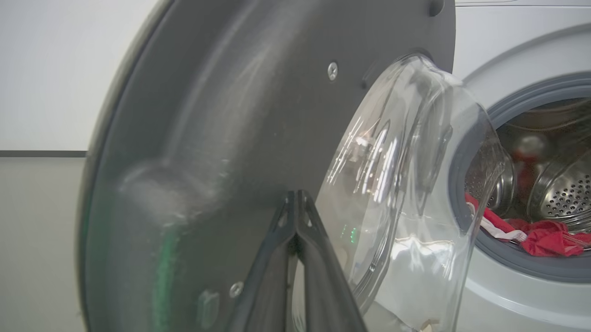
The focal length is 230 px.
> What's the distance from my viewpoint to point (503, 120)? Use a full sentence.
Seen from the camera, point (503, 120) lies at a depth of 12.9 inches.
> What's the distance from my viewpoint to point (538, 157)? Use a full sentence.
Seen from the camera, point (538, 157) lies at a depth of 20.5 inches.
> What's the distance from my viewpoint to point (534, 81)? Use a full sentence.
Seen from the camera, point (534, 81) lies at a depth of 11.3 inches.
